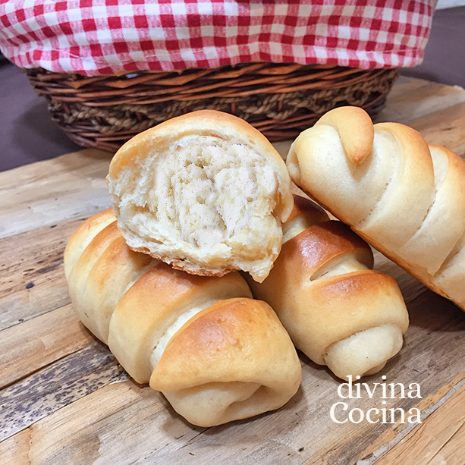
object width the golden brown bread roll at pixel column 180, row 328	0.06 m
